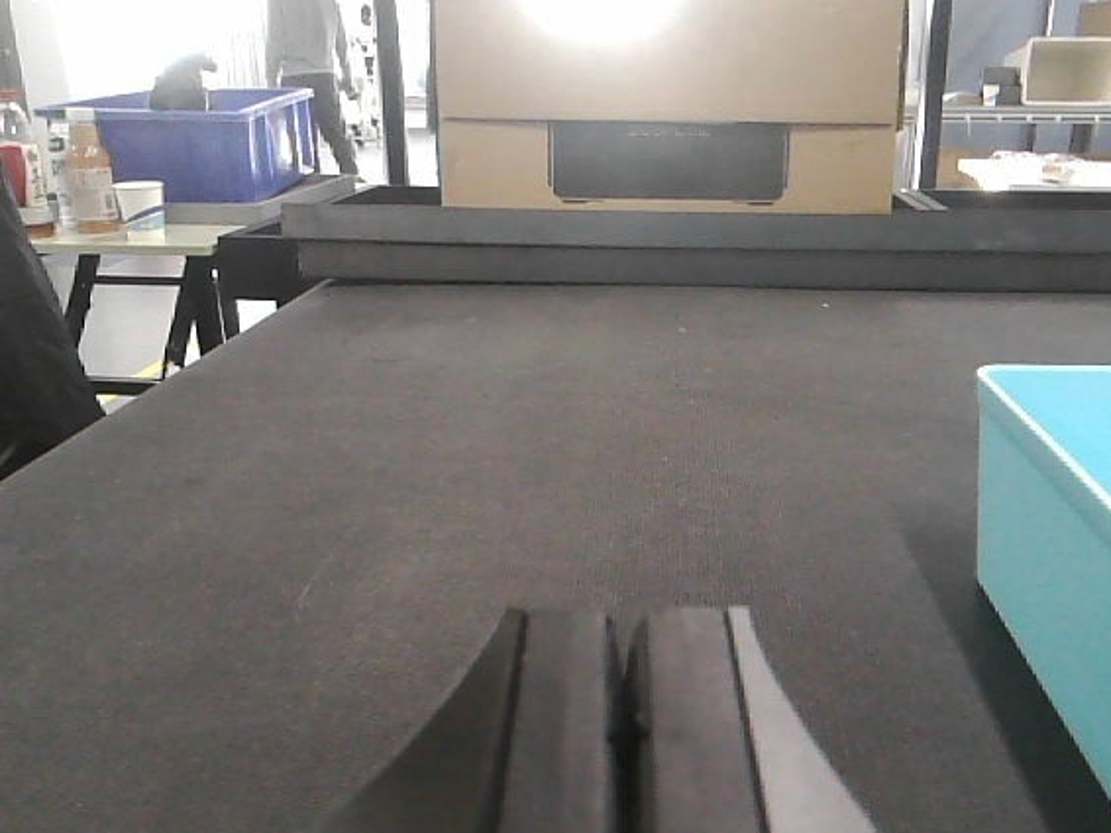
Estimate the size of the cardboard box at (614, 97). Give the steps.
Real span ≈ 45.8 cm
Opposite edges: (438, 96), (899, 99)
Span in pixels = √((899 − 438)² + (99 − 96)²) = 461 px
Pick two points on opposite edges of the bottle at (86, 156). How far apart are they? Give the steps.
Real span ≈ 18.9 cm
Opposite edges: (78, 107), (99, 233)
Span in pixels = √((99 − 78)² + (233 − 107)²) = 128 px
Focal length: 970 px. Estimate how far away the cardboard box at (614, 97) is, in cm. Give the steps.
Depth = focal length × real span ÷ span in pixels = 970 × 45.8 ÷ 461 = 96.4 cm
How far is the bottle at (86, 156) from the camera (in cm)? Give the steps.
Depth = focal length × real span ÷ span in pixels = 970 × 18.9 ÷ 128 = 143.2 cm
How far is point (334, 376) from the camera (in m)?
0.725
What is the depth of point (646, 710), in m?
0.088
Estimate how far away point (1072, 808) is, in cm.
31.8
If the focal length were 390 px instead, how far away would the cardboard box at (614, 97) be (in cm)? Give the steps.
Depth = focal length × real span ÷ span in pixels = 390 × 45.8 ÷ 461 = 38.7 cm
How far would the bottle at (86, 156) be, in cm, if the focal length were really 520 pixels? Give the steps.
Depth = focal length × real span ÷ span in pixels = 520 × 18.9 ÷ 128 = 76.8 cm
